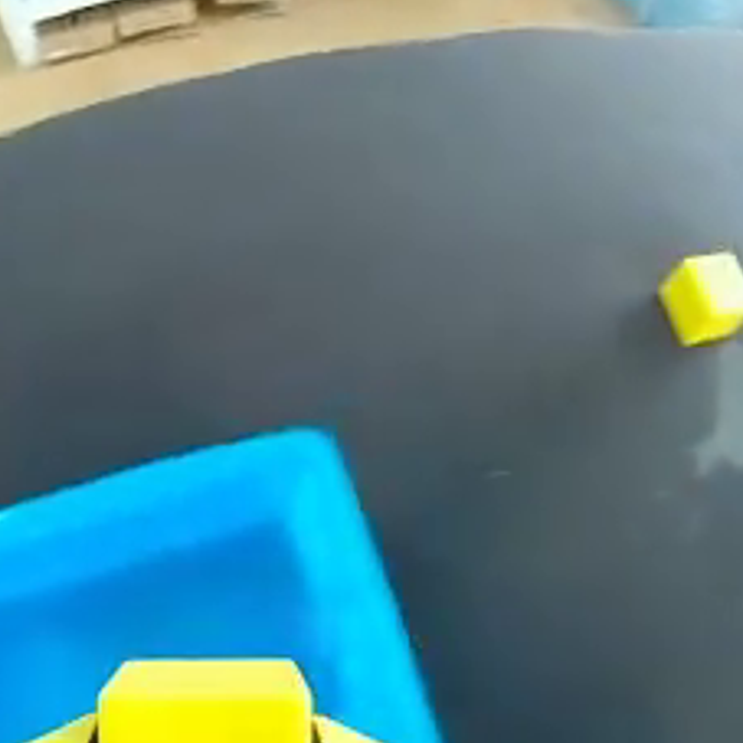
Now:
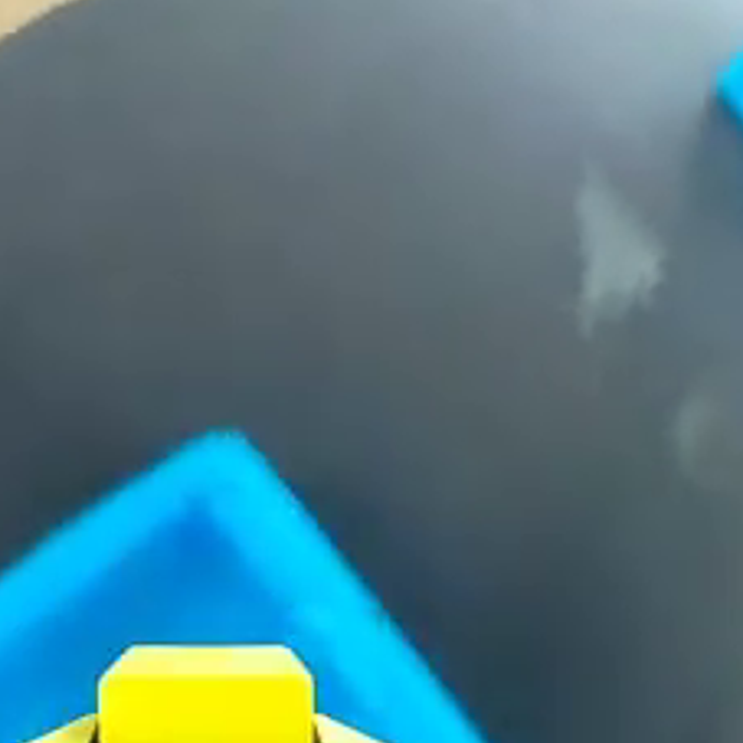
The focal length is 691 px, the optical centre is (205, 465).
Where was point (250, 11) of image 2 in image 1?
[464, 106]
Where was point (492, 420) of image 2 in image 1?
[580, 534]
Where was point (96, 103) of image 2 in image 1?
[305, 145]
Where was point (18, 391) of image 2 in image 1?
[153, 364]
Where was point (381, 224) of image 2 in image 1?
[529, 323]
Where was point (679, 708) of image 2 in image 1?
out of view
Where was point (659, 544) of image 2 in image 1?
[708, 713]
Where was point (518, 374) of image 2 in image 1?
[618, 500]
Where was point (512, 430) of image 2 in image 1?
[596, 550]
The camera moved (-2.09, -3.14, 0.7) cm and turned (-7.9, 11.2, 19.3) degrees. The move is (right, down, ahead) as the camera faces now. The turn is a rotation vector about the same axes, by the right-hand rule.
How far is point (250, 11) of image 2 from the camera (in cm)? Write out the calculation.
In image 1: (464, 106)
Lens distortion: too large to triangulate
Depth by eye ≈ 28.0 cm
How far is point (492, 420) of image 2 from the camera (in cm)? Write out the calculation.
In image 1: (580, 534)
Lens distortion: too large to triangulate
Depth by eye ≈ 25.7 cm
